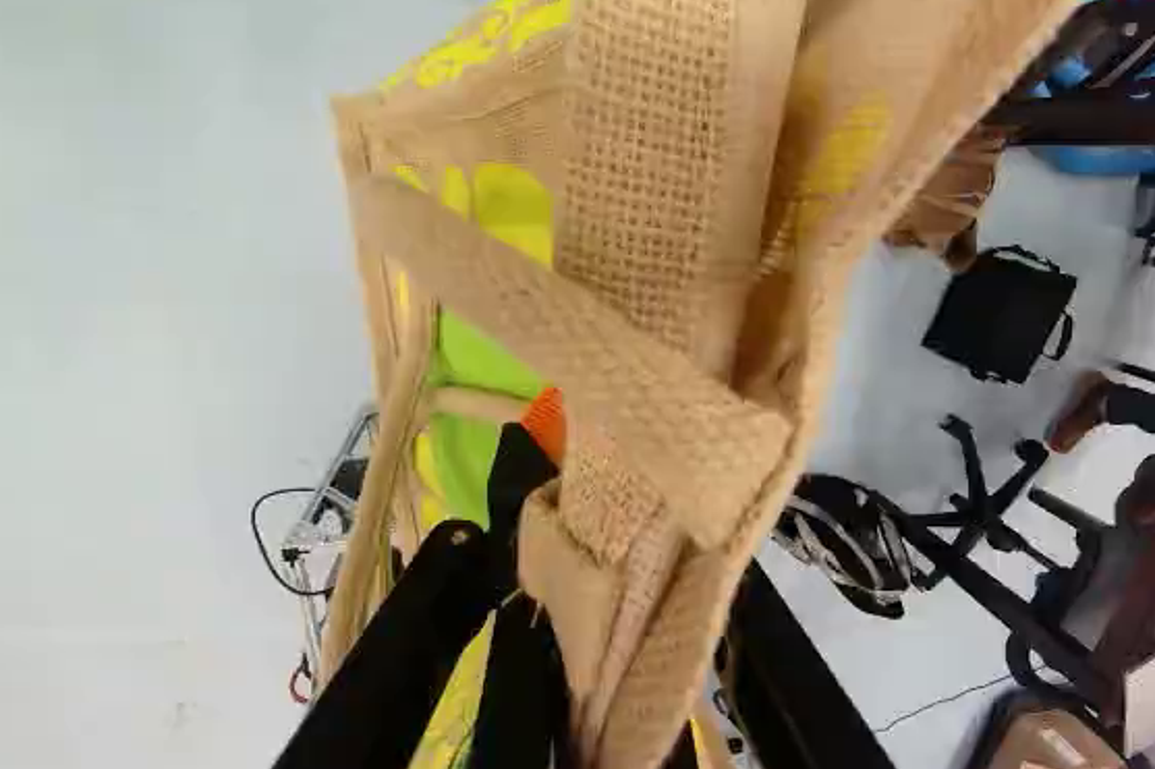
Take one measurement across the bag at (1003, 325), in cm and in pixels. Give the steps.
Real size ≈ 37.9 cm
Edges: (977, 378), (1038, 255)
Apparent size = √((1038 − 977)² + (378 − 255)²) = 137 px
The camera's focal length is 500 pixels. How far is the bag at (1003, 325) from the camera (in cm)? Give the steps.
Distance = focal length × real size ÷ apparent size = 500 × 37.9 ÷ 137 = 138.3 cm
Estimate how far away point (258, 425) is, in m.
1.197
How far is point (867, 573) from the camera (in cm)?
122.2
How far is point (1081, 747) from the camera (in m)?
1.876
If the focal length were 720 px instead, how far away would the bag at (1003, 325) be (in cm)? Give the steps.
Distance = focal length × real size ÷ apparent size = 720 × 37.9 ÷ 137 = 199.2 cm
